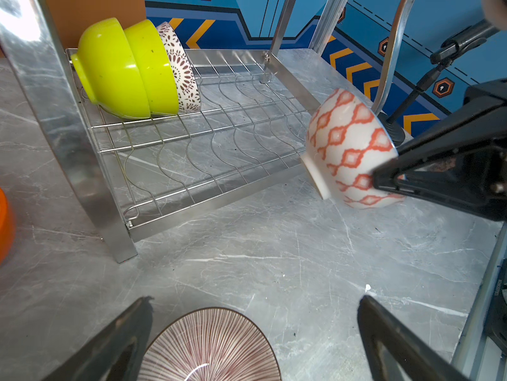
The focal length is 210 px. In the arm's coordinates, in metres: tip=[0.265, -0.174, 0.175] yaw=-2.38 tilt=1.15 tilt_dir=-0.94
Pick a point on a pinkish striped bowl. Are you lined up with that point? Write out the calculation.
Pinkish striped bowl: pixel (211, 346)
Spot straight below the gripper: (216, 337)
Gap right in the image ≈ -0.002 m
Gap up in the image ≈ -0.006 m
Image right, in the arm's axes = (cos(yaw), sin(yaw)) = (cos(-2.38), sin(-2.38)) = (-0.724, -0.690)
Image up, in the arm's axes = (-sin(yaw), cos(yaw)) = (0.690, -0.724)
Move = gap right × image right + gap up × image up = -0.002 × (-0.724, -0.690) + (-0.006) × (0.690, -0.724) = (-0.003, 0.006) m
Target = tip + move = (0.265, -0.174) + (-0.003, 0.006) = (0.262, -0.168) m
Length of the move = √((-0.003)² + 0.006²) = 0.007 m
Lined up (within 0.02 m)? 0.007 < 0.02, so yes
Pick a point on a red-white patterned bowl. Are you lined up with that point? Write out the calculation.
Red-white patterned bowl: pixel (350, 148)
Spot straight below the gripper: (216, 337)
Gap right in the image ≈ 0.072 m
Gap up in the image ≈ 0.104 m
Image right, in the arm's axes = (cos(yaw), sin(yaw)) = (cos(-2.38), sin(-2.38)) = (-0.724, -0.690)
Image up, in the arm's axes = (-sin(yaw), cos(yaw)) = (0.690, -0.724)
Move = gap right × image right + gap up × image up = 0.072 × (-0.724, -0.690) + 0.104 × (0.690, -0.724) = (0.020, -0.125) m
Target = tip + move = (0.265, -0.174) + (0.020, -0.125) = (0.285, -0.299) m
Length of the move = √(0.020² + (-0.125)²) = 0.127 m
Lined up (within 0.02 m)? 0.127 ≥ 0.02, so no
